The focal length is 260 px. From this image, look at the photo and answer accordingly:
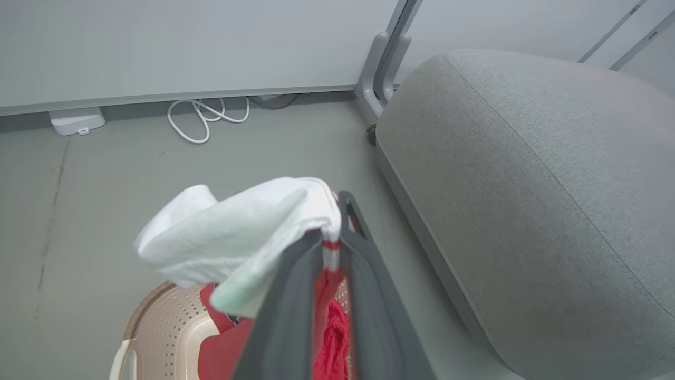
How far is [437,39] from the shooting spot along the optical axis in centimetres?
75.3

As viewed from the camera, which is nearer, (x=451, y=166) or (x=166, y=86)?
(x=451, y=166)

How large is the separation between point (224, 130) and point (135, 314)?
1.545 feet

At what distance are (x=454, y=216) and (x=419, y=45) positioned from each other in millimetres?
559

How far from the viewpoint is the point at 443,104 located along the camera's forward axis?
1.414ft

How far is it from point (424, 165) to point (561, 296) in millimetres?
267

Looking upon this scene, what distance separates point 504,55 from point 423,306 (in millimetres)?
520

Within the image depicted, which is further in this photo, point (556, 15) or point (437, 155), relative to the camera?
point (556, 15)

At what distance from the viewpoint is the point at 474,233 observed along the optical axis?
0.396 metres

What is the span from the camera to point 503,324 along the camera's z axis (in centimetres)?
36.5

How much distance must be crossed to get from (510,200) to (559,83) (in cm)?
26.1

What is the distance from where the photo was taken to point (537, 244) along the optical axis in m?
0.318

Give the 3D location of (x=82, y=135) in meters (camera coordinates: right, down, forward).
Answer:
(-0.561, -0.103, 0.540)

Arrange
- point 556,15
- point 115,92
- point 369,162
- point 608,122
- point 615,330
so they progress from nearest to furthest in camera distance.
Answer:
point 615,330 → point 608,122 → point 115,92 → point 369,162 → point 556,15

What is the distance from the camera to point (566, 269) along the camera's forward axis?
29.3cm

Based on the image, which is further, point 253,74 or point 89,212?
point 253,74

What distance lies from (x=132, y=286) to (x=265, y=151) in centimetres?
37.9

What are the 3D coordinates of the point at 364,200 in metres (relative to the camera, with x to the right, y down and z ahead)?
(0.067, 0.045, 0.639)

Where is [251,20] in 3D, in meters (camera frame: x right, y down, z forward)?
(-0.175, -0.327, 0.512)

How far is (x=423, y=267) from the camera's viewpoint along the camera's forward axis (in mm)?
577

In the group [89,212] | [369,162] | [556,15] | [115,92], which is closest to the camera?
[89,212]

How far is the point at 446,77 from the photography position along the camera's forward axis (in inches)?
17.20

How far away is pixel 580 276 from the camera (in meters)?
0.283
